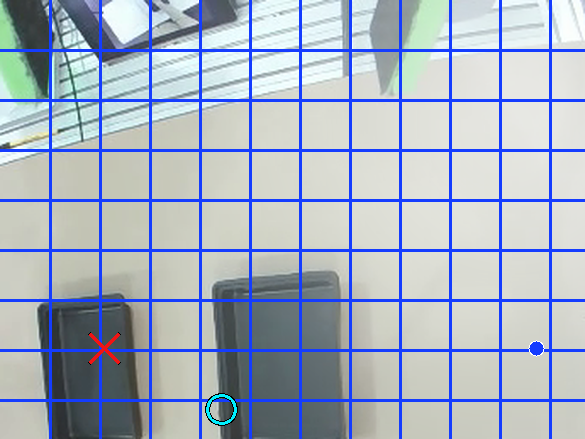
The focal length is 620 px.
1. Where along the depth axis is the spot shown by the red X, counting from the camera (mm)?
about 711 mm
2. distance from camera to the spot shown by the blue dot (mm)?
about 551 mm
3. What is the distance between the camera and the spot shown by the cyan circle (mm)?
about 623 mm
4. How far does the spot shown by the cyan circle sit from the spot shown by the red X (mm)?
about 185 mm
